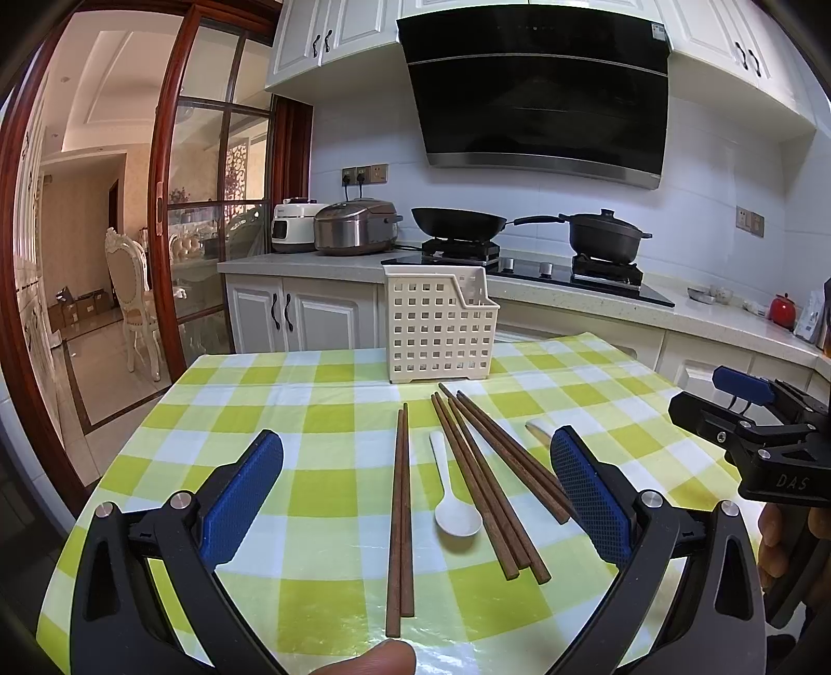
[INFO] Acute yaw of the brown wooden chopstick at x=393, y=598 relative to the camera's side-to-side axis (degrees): 90 deg
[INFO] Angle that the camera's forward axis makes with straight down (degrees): 70 deg
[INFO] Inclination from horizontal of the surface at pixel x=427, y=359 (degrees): 89 deg
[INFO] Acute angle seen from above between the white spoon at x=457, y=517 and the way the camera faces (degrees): 13 deg
